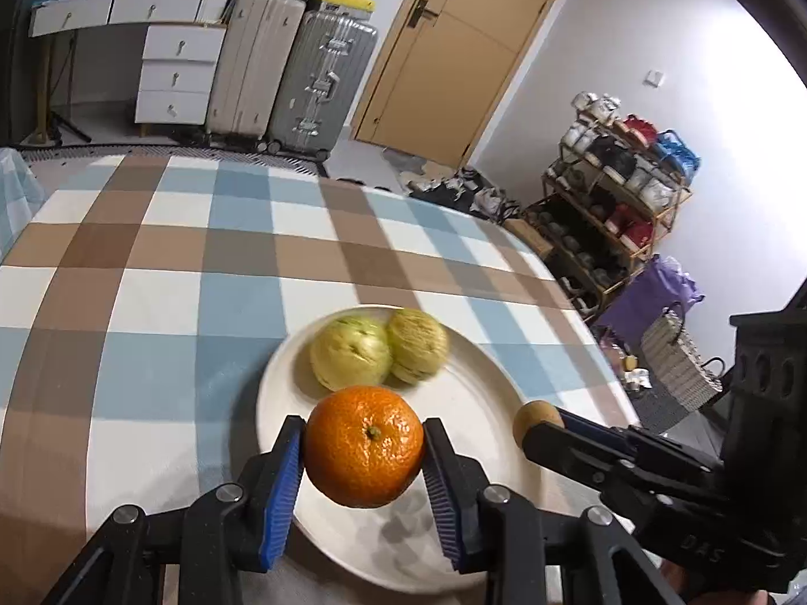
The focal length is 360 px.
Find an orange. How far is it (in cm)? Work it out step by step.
Position in the image: (364, 437)
Endpoints: (304, 446), (422, 446)
Span in the image = 422 − 304 = 118 px
True span ≈ 3.6 cm
Distance = focal length × true span ÷ span in the image = 360 × 3.6 ÷ 118 = 11.0 cm
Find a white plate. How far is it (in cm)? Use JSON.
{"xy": [389, 546], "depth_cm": 17.1}
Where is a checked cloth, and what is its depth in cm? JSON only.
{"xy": [124, 335], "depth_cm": 19.7}
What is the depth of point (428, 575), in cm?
15.7
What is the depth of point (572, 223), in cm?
152.5
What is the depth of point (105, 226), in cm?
25.0
